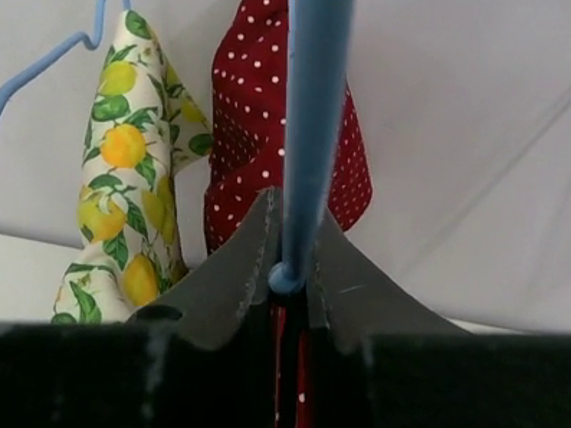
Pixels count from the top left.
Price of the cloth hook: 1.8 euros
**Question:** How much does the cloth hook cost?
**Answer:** 1.8 euros

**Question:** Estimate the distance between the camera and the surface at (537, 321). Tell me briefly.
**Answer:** Estimated at 49.1 centimeters.

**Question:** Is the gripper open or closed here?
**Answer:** It looks closed, or nearly so.

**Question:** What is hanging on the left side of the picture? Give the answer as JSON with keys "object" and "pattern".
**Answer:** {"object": "piece of fabric", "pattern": "yellow lemons and green leaves on a cream background"}

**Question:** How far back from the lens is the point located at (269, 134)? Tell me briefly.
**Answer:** The camera is 26.8 centimeters from the point located at (269, 134).

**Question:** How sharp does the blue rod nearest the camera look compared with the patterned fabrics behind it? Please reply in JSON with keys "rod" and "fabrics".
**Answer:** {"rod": "somewhat blurry", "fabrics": "fairly sharp"}

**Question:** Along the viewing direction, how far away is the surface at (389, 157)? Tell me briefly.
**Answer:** The camera is 37.8 centimeters from the surface at (389, 157).

